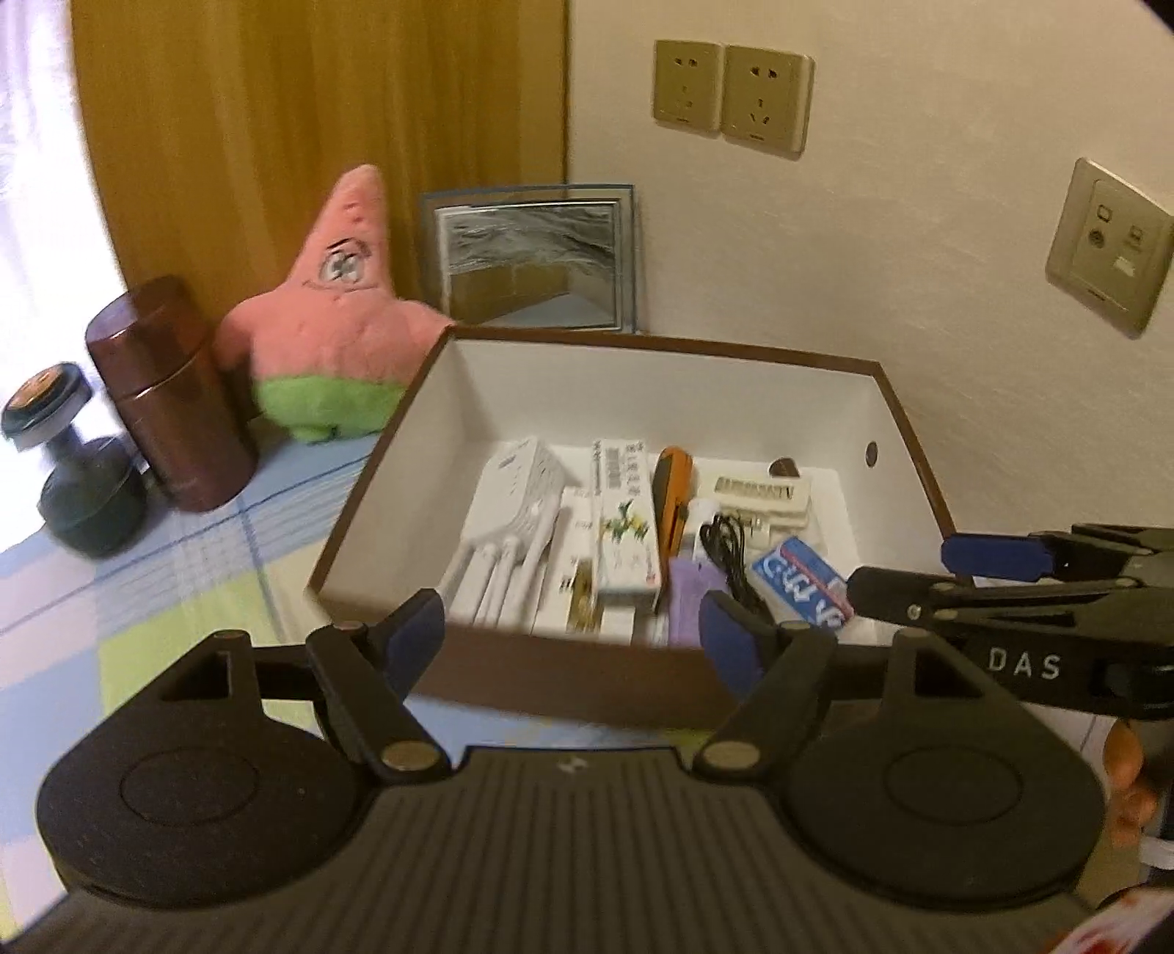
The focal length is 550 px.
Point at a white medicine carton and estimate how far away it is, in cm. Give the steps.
Location: (624, 528)
Endpoints: (595, 525), (655, 525)
Span in the image = 655 - 595 = 60 px
True span ≈ 3.7 cm
Distance from the camera = focal length × true span / span in the image = 550 × 3.7 / 60 = 33.9 cm
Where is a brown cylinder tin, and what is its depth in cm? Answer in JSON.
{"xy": [169, 397], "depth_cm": 34.8}
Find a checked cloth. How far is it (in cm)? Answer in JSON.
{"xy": [147, 586], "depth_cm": 35.1}
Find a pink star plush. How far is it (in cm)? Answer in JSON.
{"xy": [337, 309], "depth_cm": 40.6}
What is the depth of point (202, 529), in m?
0.400
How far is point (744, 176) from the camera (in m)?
0.412
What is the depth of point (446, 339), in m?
0.398
